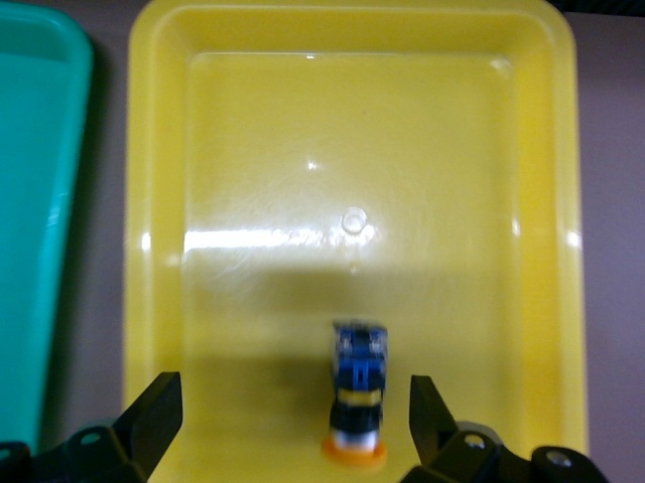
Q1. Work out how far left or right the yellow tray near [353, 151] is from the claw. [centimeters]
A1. Approximately 3.0cm right.

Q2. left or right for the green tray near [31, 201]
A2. The green tray near [31, 201]? left.

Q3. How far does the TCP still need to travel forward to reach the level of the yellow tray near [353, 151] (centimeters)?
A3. Looks like 10.4cm.

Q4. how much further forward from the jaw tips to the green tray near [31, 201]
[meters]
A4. I'd say 0.090m.

